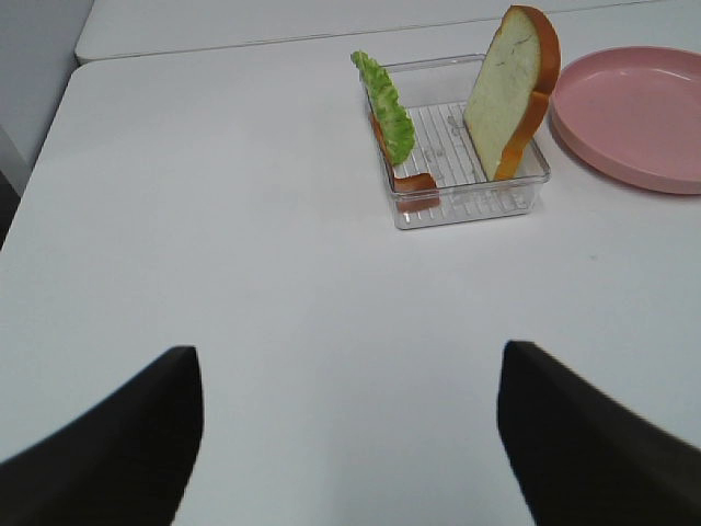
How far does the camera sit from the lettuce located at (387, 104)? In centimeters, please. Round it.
The lettuce located at (387, 104) sits about 50 centimeters away.
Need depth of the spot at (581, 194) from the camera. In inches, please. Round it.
Roughly 19 inches from the viewpoint.
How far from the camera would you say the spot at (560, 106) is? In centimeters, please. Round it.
Somewhere near 56 centimeters.
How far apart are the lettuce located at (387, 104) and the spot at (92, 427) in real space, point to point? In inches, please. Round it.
Roughly 18 inches in a straight line.
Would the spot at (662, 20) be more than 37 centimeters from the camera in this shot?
yep
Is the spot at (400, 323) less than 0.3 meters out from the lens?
nope
